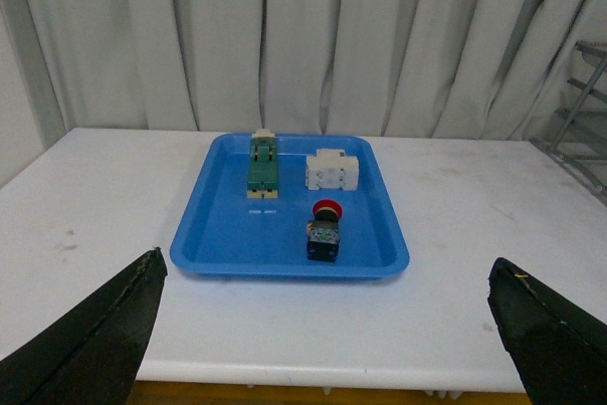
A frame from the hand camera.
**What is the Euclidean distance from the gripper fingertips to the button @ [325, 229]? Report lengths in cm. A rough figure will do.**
37 centimeters

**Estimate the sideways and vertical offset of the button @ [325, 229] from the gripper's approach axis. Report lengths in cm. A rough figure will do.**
4 centimeters right, 23 centimeters down

